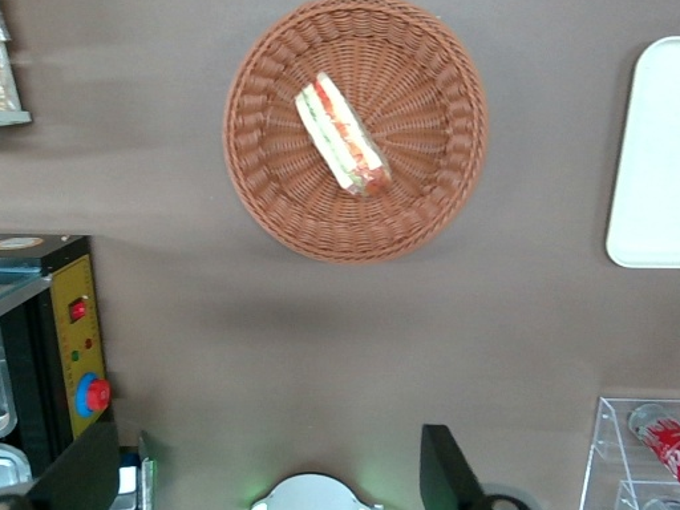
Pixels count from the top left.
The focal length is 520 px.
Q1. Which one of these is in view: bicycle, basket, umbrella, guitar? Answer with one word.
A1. Basket

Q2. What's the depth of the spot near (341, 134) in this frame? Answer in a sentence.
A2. The camera is 21.1 in from the spot near (341, 134).

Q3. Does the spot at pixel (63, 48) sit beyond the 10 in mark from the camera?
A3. Yes

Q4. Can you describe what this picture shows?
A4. A grey surface seen from above holds a round woven container with a wrapped sandwich in it, surrounded by a white tray, a machine with a yellow panel, and a clear rack with a can.

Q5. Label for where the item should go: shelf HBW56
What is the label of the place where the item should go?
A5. The item should go to shelf HBW56.

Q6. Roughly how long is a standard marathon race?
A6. A standard marathon is about 42.2 kilometres long.

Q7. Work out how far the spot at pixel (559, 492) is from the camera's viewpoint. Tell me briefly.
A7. 30.2 in.

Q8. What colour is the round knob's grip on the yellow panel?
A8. Bright red

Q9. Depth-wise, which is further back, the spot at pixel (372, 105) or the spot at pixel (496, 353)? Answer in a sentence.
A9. The spot at pixel (496, 353) is further away.

